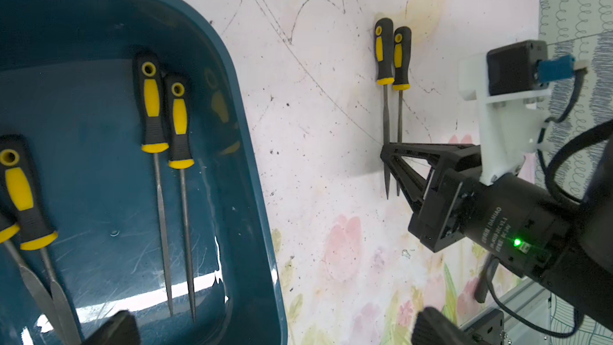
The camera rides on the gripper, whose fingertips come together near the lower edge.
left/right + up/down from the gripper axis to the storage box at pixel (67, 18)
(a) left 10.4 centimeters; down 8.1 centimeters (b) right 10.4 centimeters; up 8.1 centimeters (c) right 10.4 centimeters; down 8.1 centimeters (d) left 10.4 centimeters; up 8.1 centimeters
d
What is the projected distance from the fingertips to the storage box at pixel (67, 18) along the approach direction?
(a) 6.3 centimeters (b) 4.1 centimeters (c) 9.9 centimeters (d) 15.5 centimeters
c
